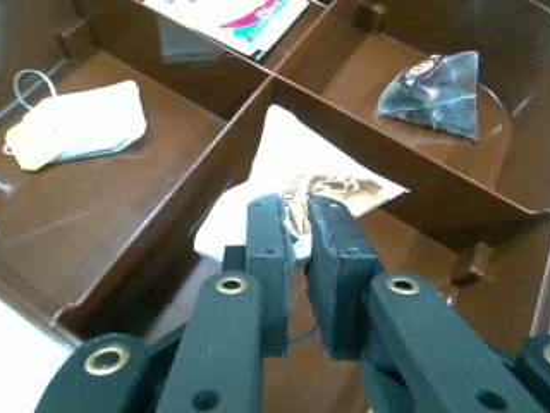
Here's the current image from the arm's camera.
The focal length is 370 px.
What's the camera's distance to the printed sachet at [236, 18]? Approximately 23.3 cm.
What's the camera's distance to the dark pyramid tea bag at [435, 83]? Approximately 20.5 cm.
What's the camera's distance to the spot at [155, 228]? Approximately 13.1 cm.
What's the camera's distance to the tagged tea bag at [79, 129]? Approximately 18.2 cm.
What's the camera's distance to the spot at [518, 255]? Approximately 15.1 cm.
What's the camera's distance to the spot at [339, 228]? Approximately 8.8 cm.
